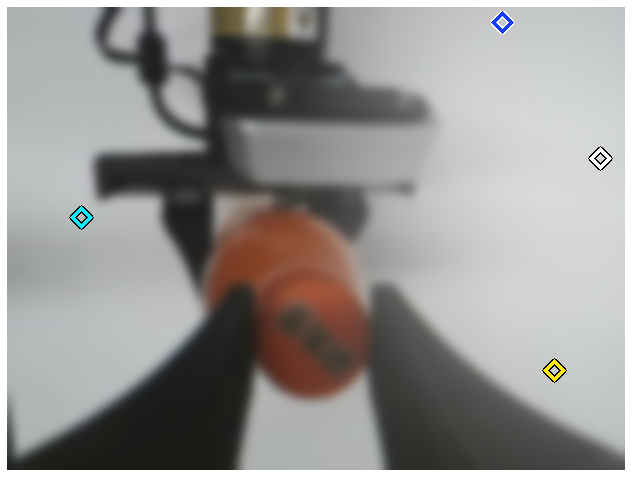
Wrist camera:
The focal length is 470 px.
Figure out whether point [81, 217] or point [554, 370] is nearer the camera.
Point [81, 217].

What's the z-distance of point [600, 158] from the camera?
About 37.9 centimeters.

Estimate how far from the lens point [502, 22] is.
About 36.7 centimeters.

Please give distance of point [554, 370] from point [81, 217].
About 38.1 centimeters.

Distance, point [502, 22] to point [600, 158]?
About 13.2 centimeters.

